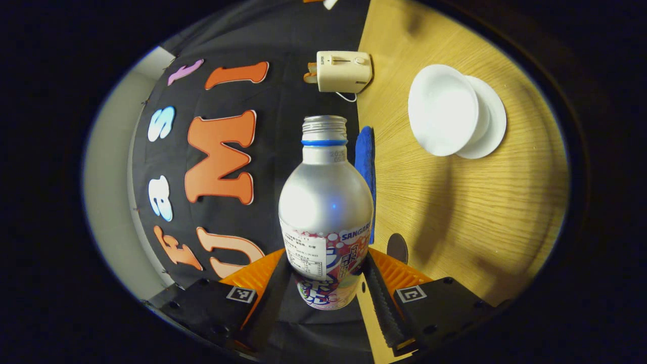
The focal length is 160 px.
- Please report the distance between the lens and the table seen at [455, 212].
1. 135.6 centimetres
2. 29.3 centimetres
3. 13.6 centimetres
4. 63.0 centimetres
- 3.
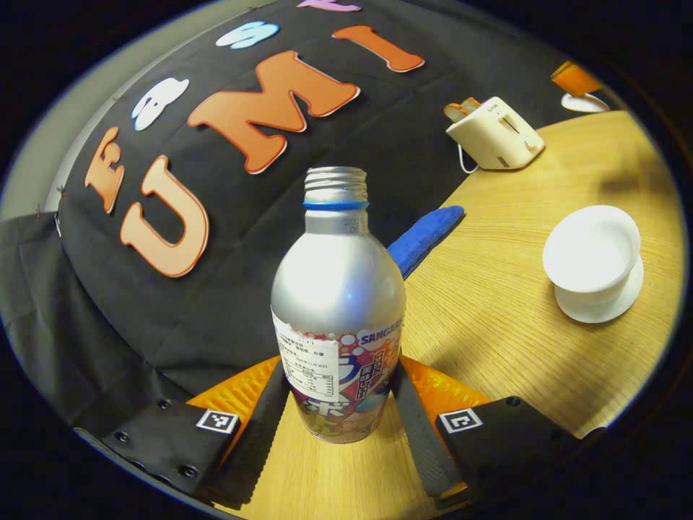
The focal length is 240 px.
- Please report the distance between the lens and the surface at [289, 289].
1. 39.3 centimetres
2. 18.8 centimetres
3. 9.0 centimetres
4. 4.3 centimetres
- 3.
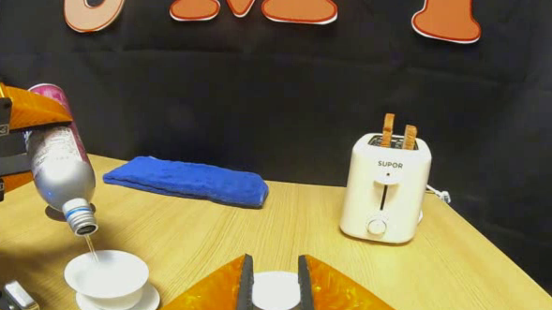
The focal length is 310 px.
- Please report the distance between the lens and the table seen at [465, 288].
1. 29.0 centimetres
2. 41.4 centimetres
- 1.
